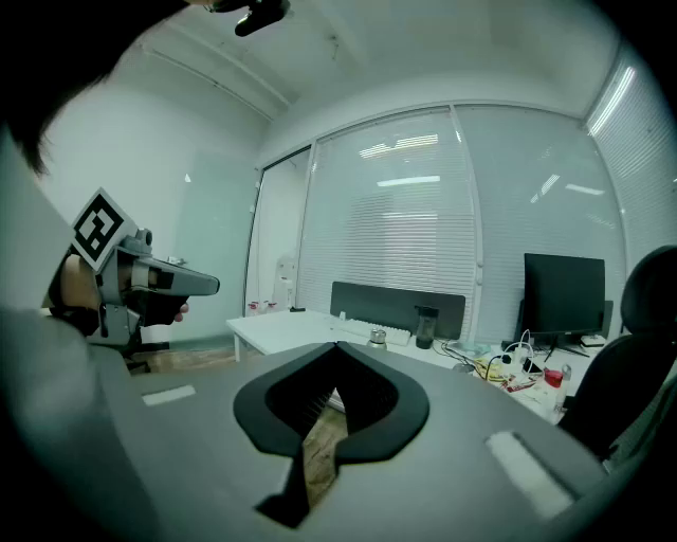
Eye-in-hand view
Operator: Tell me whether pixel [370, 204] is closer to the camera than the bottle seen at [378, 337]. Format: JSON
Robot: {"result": false}
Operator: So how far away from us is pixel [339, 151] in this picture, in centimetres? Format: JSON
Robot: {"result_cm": 119.6}
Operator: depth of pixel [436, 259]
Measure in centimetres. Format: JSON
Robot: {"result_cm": 78.3}
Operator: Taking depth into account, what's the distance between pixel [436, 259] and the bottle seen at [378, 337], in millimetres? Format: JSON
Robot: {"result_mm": 563}
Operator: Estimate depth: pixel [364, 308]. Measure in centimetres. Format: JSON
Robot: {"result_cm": 92.4}
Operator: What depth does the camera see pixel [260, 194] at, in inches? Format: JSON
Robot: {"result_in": 71.1}
